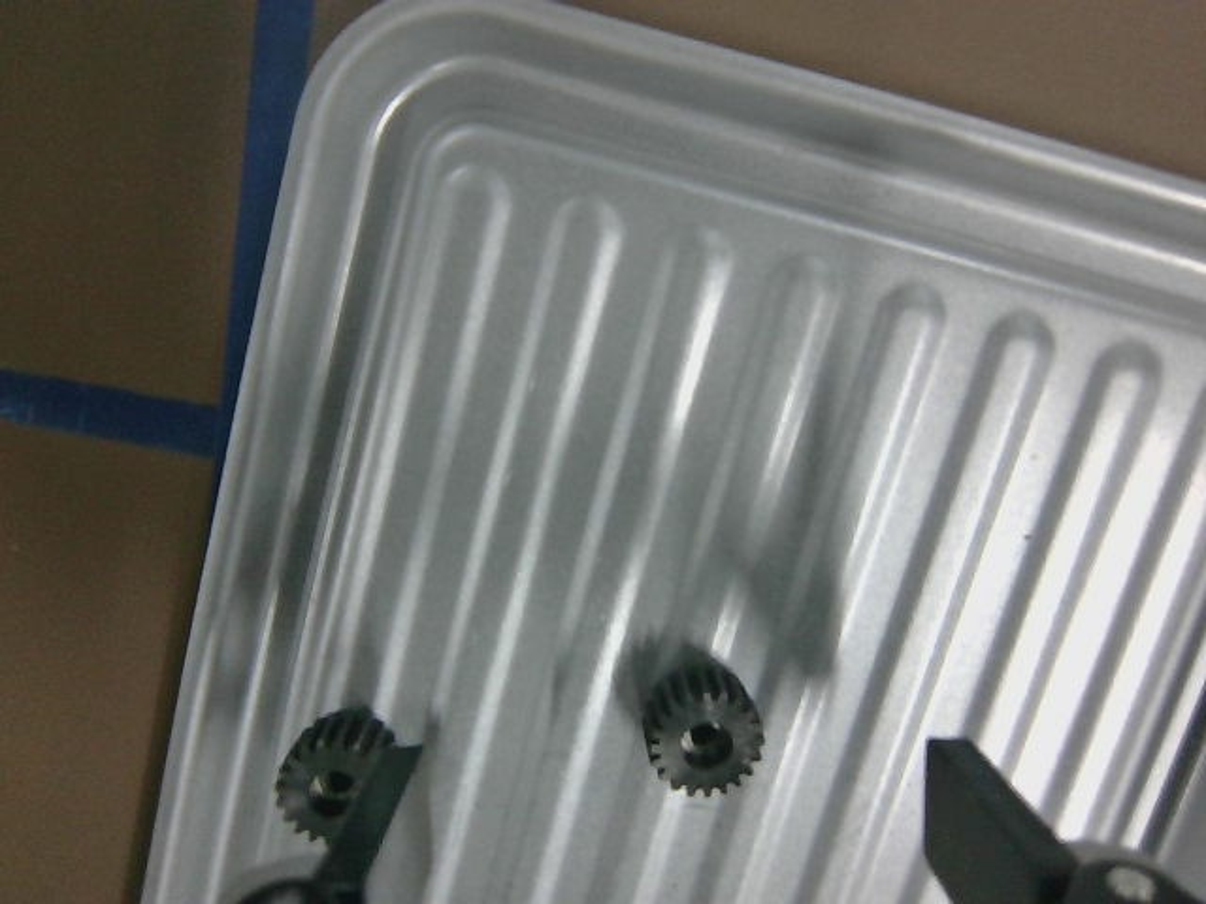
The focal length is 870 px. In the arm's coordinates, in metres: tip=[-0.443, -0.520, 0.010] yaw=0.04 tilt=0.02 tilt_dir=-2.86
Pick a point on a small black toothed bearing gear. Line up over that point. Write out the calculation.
Small black toothed bearing gear: pixel (705, 739)
Spot straight below the gripper: (673, 773)
Error right in the image: about 0.006 m
Error up in the image: about 0.006 m
Image right, in the arm's axes = (cos(yaw), sin(yaw)) = (cos(0.04), sin(0.04)) = (0.999, 0.040)
Image up, in the arm's axes = (-sin(yaw), cos(yaw)) = (-0.040, 0.999)
Move = error right * image right + error up * image up = 0.006 * (0.999, 0.040) + 0.006 * (-0.040, 0.999) = (0.006, 0.006) m
New position = tip + move = (-0.443, -0.520) + (0.006, 0.006) = (-0.437, -0.514) m
Distance to move = sqrt(0.006^2 + 0.006^2) = 0.008 m
Lined up already (within 0.02 m)? 0.008 < 0.02, so yes
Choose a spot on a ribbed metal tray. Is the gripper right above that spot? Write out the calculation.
Ribbed metal tray: pixel (664, 343)
Spot straight below the gripper: (673, 773)
Error right in the image: about -0.001 m
Error up in the image: about 0.078 m
Image right, in the arm's axes = (cos(yaw), sin(yaw)) = (cos(0.04), sin(0.04)) = (0.999, 0.040)
Image up, in the arm's axes = (-sin(yaw), cos(yaw)) = (-0.040, 0.999)
Move = error right * image right + error up * image up = -0.001 * (0.999, 0.040) + 0.078 * (-0.040, 0.999) = (-0.004, 0.078) m
New position = tip + move = (-0.443, -0.520) + (-0.004, 0.078) = (-0.447, -0.442) m
Distance to move = sqrt((-0.004)^2 + 0.078^2) = 0.078 m
Lined up (within 0.02 m)? 0.078 >= 0.02, so no
